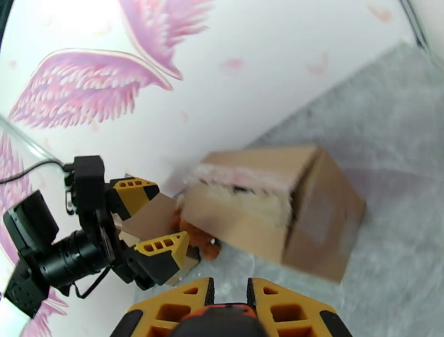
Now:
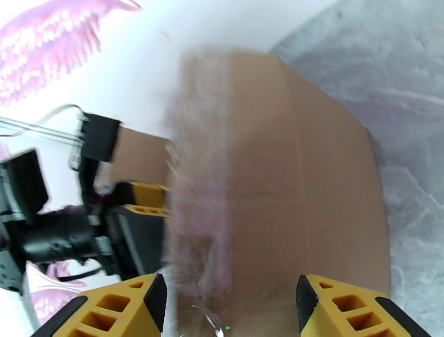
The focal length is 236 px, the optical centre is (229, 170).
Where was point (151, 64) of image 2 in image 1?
[168, 135]
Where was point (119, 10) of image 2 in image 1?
[157, 86]
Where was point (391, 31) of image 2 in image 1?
[341, 123]
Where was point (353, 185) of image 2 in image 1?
hidden
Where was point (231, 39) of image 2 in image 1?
[230, 127]
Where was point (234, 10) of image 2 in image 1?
[236, 105]
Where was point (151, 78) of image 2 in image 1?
[165, 146]
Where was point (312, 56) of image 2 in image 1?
[285, 144]
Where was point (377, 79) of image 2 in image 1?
hidden
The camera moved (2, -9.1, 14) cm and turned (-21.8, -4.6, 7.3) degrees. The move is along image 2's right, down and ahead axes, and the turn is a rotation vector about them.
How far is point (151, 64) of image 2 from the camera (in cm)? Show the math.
In image 1: (168, 135)
Lens distortion: too large to triangulate
Depth by eye: about 45.9 cm
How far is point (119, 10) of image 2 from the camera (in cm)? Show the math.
In image 1: (157, 86)
Lens distortion: too large to triangulate
Depth by eye: about 31.2 cm
